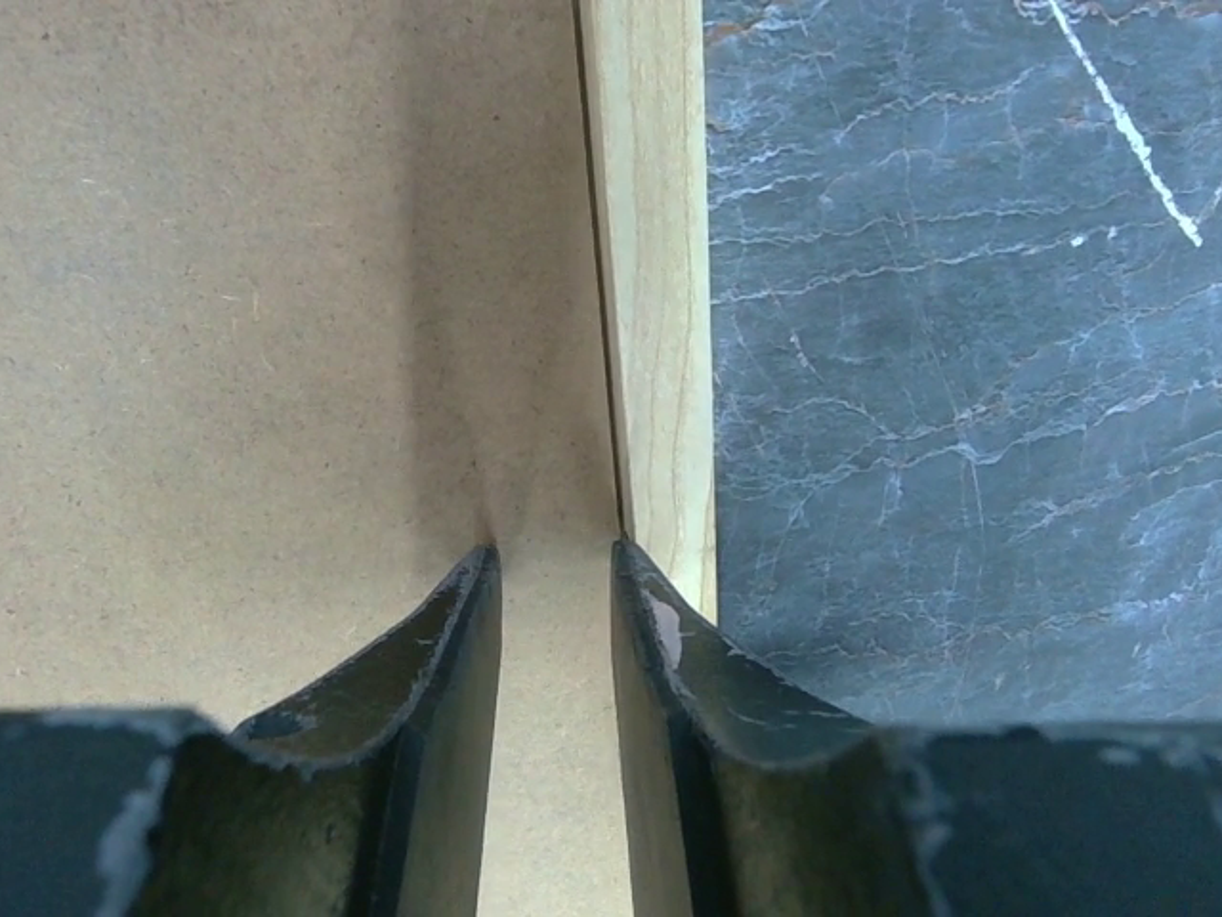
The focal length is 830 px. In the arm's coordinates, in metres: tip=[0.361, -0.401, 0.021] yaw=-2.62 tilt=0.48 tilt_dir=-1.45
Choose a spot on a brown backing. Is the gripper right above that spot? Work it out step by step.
Brown backing: pixel (123, 287)
Spot straight below the gripper: (548, 552)
Gap right in the image ~ -0.062 m
Gap up in the image ~ 0.053 m
Image right, in the arm's axes = (cos(yaw), sin(yaw)) = (cos(-2.62), sin(-2.62)) = (-0.867, -0.498)
Image up, in the arm's axes = (-sin(yaw), cos(yaw)) = (0.498, -0.867)
Move = gap right * image right + gap up * image up = -0.062 * (-0.867, -0.498) + 0.053 * (0.498, -0.867) = (0.080, -0.015) m
Target = tip + move = (0.361, -0.401) + (0.080, -0.015) = (0.441, -0.416) m
Distance to move = sqrt(0.080**2 + (-0.015)**2) = 0.081 m
Lined up (within 0.02 m)? 0.081 >= 0.02, so no
